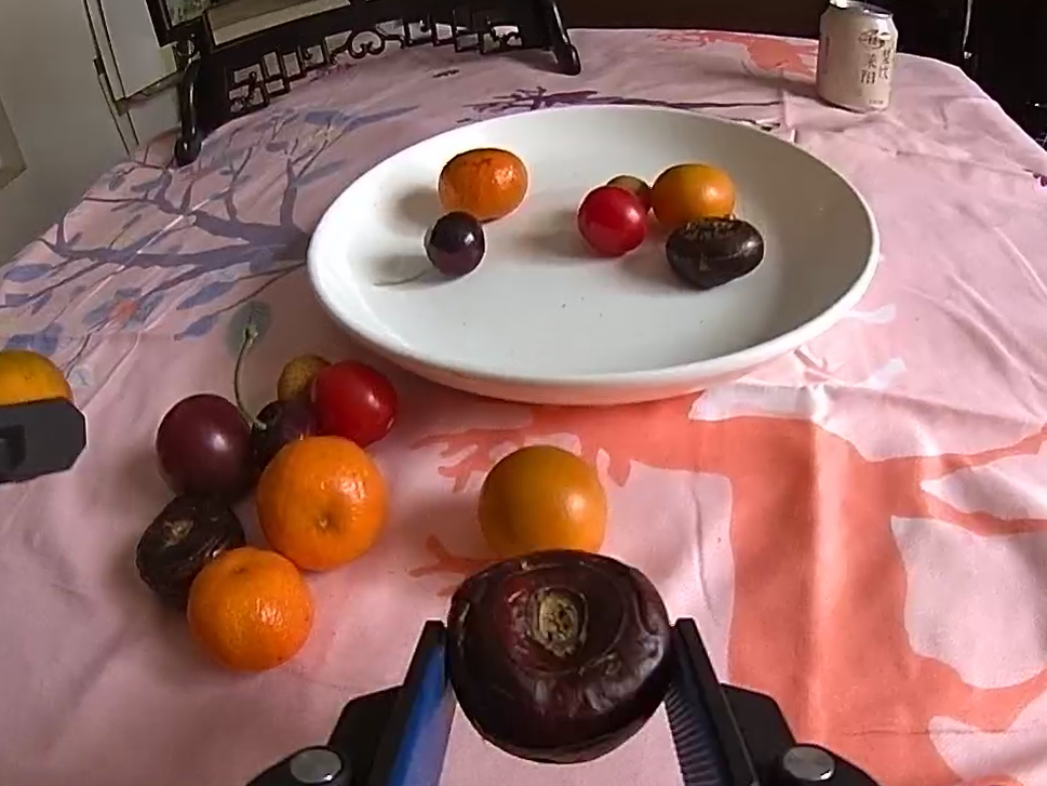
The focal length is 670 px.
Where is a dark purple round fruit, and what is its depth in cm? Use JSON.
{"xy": [559, 641], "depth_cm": 10.9}
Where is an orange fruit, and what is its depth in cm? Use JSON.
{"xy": [324, 490], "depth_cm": 18.2}
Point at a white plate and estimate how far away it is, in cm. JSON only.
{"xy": [552, 323], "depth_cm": 26.4}
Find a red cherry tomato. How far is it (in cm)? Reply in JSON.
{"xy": [354, 402], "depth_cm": 22.2}
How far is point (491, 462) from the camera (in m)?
0.227
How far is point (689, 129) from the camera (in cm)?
34.5
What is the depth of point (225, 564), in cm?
17.2
